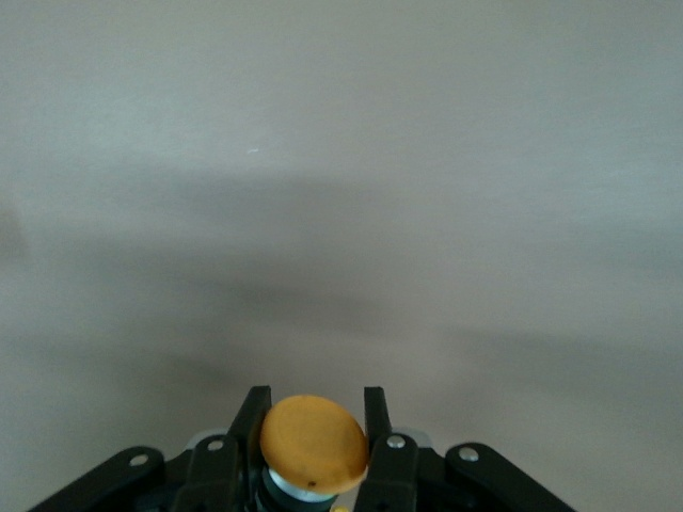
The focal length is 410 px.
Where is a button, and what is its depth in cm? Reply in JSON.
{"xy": [314, 446], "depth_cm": 13.7}
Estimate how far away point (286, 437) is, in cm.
13.6
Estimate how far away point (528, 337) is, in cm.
28.1
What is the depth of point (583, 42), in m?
0.246
